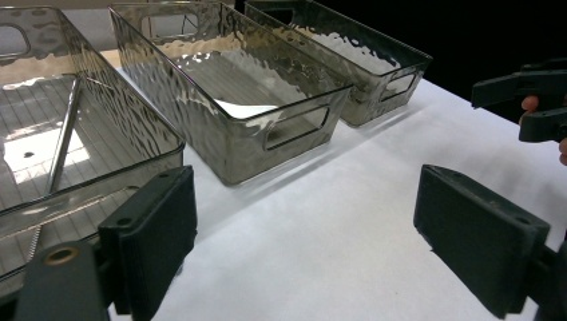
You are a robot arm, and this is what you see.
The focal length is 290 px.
<question>How far off is the point at (308, 147) from whoever took this picture (mm)?</question>
<answer>318</answer>
<question>Check which of the point at (488, 178) and the point at (197, 305) is farther from the camera.</question>
<answer>point at (488, 178)</answer>
<question>Estimate the camera's range to the point at (523, 249). Use mm.</question>
<answer>63</answer>
